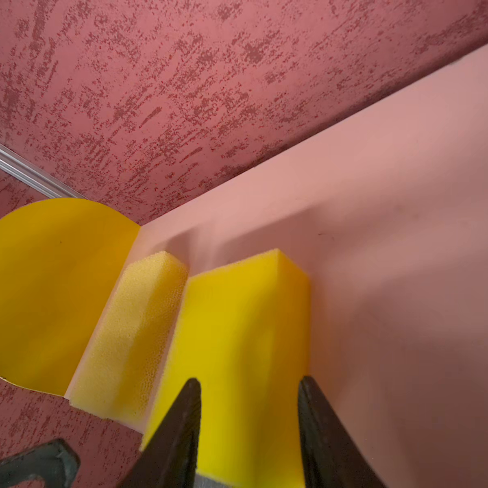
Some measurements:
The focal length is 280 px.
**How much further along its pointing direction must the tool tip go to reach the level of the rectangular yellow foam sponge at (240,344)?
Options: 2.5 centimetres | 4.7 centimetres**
2.5 centimetres

